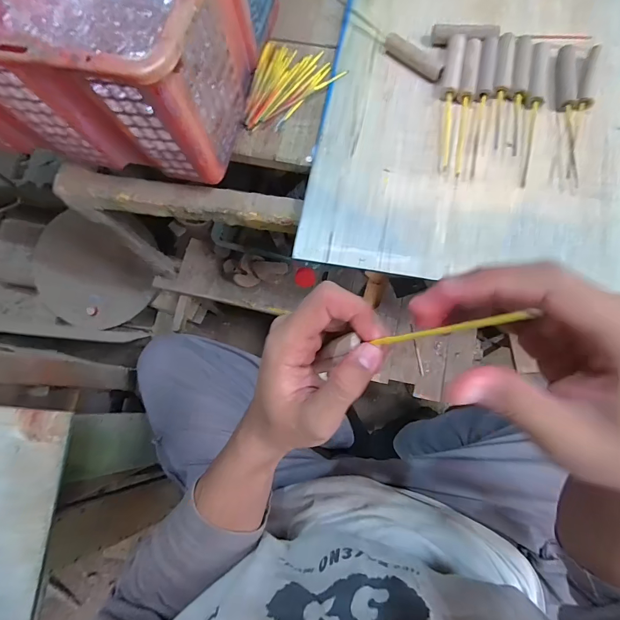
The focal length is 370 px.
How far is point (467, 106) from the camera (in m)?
0.40
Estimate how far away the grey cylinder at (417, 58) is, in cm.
43.5
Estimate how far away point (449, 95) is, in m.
0.41
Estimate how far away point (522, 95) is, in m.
0.41
